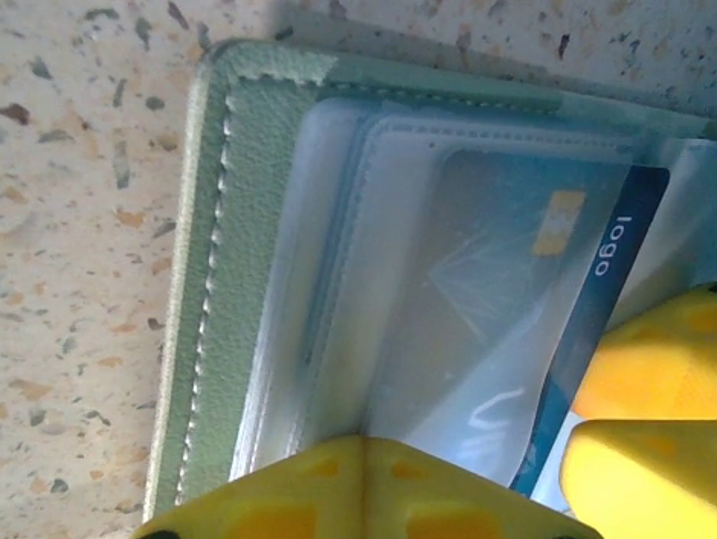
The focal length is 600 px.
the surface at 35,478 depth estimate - 0.077 m
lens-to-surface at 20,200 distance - 0.061 m
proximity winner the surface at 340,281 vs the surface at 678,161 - The surface at 340,281
